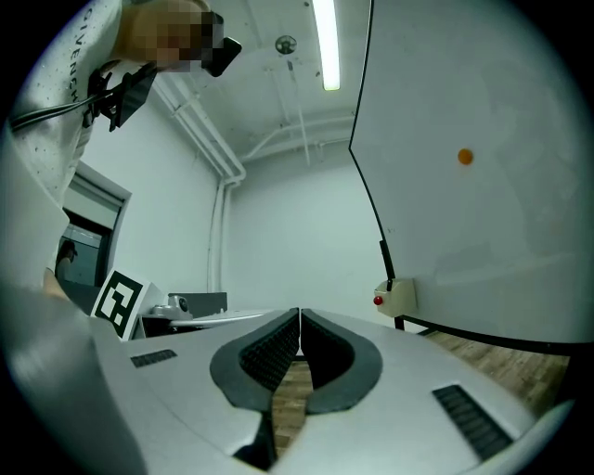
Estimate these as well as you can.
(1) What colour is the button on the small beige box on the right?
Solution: Red
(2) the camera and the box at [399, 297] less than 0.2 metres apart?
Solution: No.
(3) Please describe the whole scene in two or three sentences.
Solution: This is a wide-angle view from a gripper with two dark, ridged fingers, inside a room with pale walls and white pipes. A person in a light top leans in at the upper left, near a black-and-white square marker. A large pale panel fills the right side, and a long light glows on the ceiling.
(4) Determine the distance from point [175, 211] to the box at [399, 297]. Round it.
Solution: 2.1 metres.
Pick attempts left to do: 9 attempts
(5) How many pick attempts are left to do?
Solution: There are 9 attempts left to do.
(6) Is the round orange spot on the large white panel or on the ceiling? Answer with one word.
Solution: Panel
